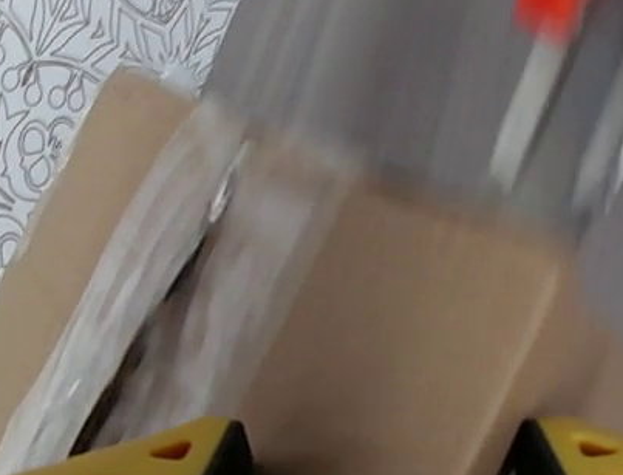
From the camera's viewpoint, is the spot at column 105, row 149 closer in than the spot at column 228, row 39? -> Yes.
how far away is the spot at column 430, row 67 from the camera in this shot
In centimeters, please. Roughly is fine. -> 32
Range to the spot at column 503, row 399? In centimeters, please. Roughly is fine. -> 8
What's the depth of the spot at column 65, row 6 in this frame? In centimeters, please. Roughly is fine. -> 36
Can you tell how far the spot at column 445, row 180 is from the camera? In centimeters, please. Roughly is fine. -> 29
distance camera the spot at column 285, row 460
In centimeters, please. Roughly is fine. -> 9
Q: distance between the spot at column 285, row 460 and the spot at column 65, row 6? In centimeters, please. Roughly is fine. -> 35
